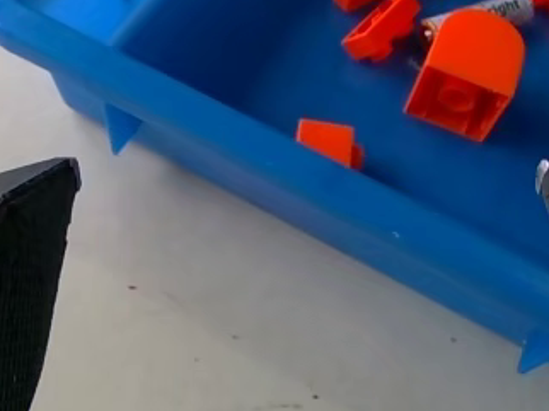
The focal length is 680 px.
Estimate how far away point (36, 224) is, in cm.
8.4
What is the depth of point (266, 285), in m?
0.212
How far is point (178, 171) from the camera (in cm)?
22.9
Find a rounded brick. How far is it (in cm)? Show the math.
Pixel: (476, 16)
Edge pixels: (447, 130), (494, 12)
Span in pixels = √((494 − 447)² + (130 − 12)²) = 127 px
True span ≈ 4.4 cm
Distance = focal length × true span / span in pixels = 680 × 4.4 / 127 = 23.6 cm
